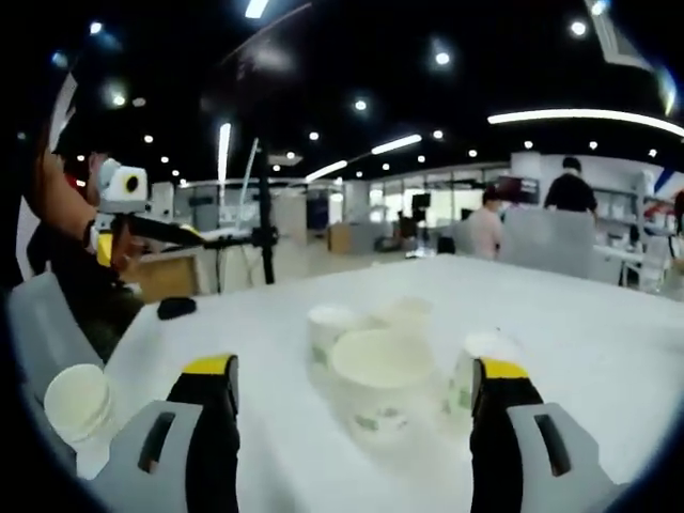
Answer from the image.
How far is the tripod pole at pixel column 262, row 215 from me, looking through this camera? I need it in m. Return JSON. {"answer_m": 0.688}
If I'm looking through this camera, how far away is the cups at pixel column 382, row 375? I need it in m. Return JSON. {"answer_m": 0.131}
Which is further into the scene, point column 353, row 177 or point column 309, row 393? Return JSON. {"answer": "point column 353, row 177"}
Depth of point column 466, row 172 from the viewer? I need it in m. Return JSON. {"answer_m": 5.044}
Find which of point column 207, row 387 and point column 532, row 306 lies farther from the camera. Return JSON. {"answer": "point column 532, row 306"}
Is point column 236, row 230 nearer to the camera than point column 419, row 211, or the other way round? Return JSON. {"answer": "point column 236, row 230"}
